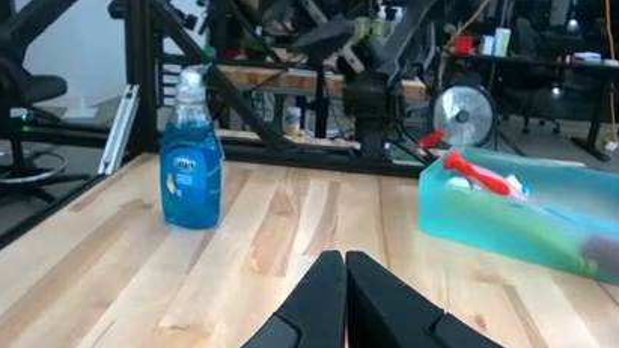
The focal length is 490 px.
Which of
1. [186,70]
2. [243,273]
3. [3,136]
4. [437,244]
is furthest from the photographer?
[3,136]

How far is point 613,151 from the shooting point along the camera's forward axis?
4284mm

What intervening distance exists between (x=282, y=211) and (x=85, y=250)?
0.750 ft

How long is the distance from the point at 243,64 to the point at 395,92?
134.1cm

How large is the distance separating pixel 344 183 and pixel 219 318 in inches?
14.64

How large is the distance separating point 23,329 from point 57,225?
187mm

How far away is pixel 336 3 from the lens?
0.536 m

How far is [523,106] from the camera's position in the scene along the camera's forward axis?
4354 millimetres

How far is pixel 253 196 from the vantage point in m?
0.647

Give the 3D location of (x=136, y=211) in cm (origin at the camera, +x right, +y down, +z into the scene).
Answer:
(-20.3, 4.5, 57.2)

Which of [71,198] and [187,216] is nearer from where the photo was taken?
[187,216]

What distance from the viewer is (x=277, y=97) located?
2.002 meters

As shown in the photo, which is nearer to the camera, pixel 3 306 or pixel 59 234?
pixel 3 306

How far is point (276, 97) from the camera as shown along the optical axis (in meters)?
2.008

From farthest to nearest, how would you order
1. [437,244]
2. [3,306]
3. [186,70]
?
[437,244]
[186,70]
[3,306]

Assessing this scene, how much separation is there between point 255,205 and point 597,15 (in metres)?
4.497

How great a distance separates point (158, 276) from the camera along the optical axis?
0.441 metres

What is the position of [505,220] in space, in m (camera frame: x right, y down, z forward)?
(0.210, 0.050, 0.524)

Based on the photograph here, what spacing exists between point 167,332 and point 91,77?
12.181ft

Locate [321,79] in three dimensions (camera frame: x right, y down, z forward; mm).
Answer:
(42, -334, 1754)

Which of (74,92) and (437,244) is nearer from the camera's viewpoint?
(437,244)

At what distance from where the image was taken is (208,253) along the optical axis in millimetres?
489

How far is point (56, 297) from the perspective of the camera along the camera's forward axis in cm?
39.8
